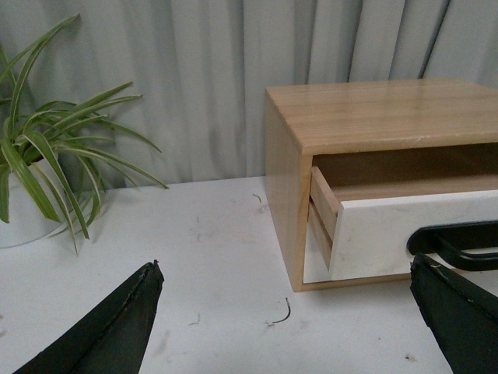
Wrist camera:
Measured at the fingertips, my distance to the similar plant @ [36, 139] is 42.6 centimeters.
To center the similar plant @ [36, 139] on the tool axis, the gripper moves 28.6 centimeters to the left and 7.4 centimeters down.
